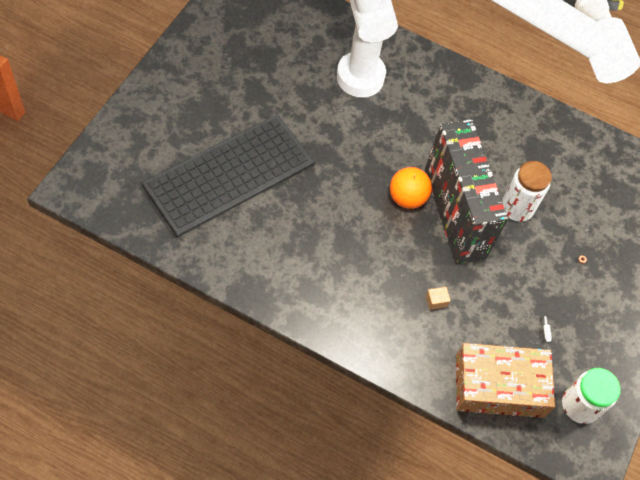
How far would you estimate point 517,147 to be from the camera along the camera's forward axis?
1.842 metres

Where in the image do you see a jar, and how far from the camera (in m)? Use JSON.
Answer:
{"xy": [526, 190], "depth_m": 1.670}

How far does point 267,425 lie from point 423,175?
2.572ft

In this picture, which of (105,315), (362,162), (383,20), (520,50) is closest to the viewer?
(383,20)

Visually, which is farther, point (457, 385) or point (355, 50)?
point (355, 50)

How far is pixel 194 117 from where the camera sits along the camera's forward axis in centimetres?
180.8

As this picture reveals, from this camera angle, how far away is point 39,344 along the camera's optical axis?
2.216 metres

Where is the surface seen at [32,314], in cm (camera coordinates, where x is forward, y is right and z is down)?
(225.0, -69.6, 18.0)

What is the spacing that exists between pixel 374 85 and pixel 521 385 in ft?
2.175

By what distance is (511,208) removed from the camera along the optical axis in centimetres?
173.2

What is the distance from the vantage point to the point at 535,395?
5.048ft

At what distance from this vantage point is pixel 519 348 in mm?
1575

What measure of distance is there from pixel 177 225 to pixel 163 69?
0.365m

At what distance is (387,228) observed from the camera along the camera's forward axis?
1.731 meters

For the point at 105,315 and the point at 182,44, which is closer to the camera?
the point at 182,44

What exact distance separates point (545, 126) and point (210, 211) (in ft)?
2.295

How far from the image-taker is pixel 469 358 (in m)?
1.559

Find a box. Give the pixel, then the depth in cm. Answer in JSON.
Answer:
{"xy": [504, 380], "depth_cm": 154.6}

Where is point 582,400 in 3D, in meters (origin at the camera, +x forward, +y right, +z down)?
(1.519, 0.429, 0.262)
